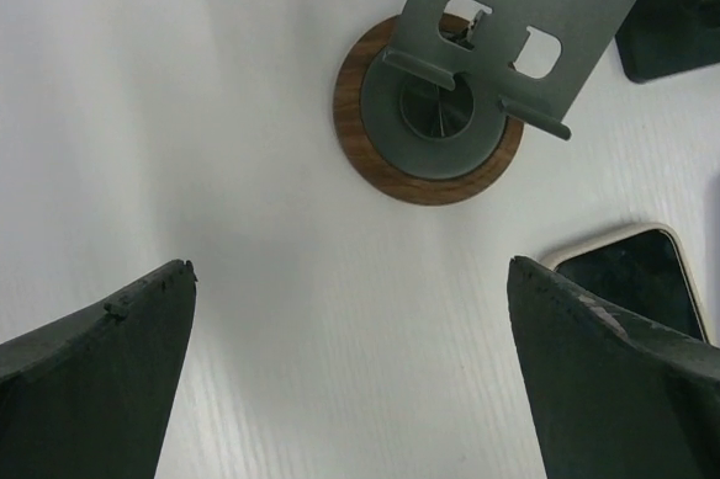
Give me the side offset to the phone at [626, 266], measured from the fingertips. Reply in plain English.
The left/right gap between the gripper fingers and the phone at [626, 266] measures 13.3 cm right.
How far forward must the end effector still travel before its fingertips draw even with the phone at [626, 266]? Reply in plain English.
The along-axis distance from the fingertips to the phone at [626, 266] works out to 5.8 cm.
